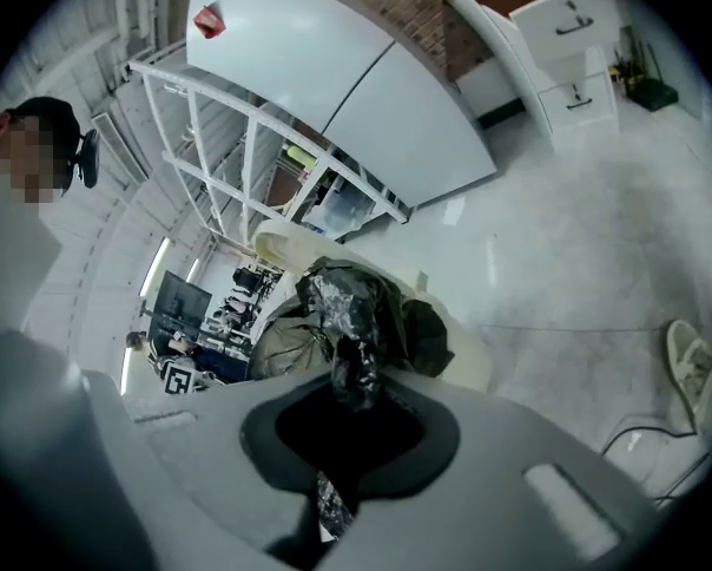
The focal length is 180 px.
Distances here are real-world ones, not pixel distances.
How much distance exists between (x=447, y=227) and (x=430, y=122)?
0.460m

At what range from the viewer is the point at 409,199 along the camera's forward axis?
0.920 meters

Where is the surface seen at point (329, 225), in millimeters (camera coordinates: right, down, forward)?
(-214, -483, 1384)

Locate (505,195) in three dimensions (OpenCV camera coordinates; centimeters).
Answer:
(61.5, -36.6, 55.7)

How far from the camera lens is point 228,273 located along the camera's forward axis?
478.9 cm

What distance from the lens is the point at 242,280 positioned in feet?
14.831

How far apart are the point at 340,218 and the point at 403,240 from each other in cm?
42.6

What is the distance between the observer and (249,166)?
929mm

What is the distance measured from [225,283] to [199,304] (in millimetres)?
3684

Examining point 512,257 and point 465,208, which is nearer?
point 512,257

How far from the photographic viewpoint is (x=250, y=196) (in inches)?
53.30

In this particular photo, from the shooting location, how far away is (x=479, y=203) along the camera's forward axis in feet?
2.156

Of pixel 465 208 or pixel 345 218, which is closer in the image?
pixel 465 208

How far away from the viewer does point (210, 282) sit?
456.9 cm

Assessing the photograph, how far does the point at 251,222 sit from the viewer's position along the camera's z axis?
218.2 centimetres

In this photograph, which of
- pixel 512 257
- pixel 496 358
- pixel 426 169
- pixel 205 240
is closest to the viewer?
pixel 496 358

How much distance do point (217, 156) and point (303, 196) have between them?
961mm
